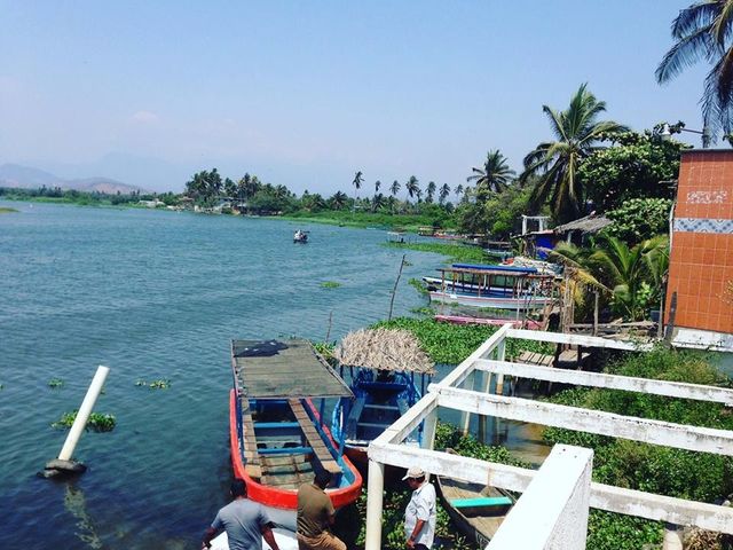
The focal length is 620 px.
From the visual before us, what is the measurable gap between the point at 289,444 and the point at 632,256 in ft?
43.3

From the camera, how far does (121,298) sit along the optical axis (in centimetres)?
3441

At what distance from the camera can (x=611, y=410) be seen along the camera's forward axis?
14.0m

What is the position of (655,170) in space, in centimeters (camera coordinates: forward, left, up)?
(2566, -1201, 435)

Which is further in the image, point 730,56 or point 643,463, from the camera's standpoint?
point 730,56

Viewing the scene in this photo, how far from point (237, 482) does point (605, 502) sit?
419 cm

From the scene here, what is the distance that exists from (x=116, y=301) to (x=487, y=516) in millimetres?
27749

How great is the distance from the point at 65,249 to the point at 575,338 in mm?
54933

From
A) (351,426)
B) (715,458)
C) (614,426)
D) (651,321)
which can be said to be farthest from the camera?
(651,321)

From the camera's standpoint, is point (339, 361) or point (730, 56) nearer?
point (339, 361)

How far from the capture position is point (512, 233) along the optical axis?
66.8 m

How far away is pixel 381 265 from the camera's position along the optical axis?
191ft

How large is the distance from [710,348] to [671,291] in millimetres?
1606

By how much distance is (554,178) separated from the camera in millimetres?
37656

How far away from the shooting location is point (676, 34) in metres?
20.4

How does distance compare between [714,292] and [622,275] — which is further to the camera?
[622,275]

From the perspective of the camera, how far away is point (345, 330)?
29.3 meters

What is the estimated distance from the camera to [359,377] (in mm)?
15430

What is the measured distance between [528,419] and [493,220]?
210ft

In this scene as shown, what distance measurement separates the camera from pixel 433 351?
24.0 meters

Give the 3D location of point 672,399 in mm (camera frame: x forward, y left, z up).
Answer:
(13414, -6650, -2697)

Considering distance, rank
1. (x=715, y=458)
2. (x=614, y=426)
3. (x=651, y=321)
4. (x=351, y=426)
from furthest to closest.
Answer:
(x=651, y=321)
(x=351, y=426)
(x=715, y=458)
(x=614, y=426)

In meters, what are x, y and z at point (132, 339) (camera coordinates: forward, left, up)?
(25.66, 9.72, -2.69)
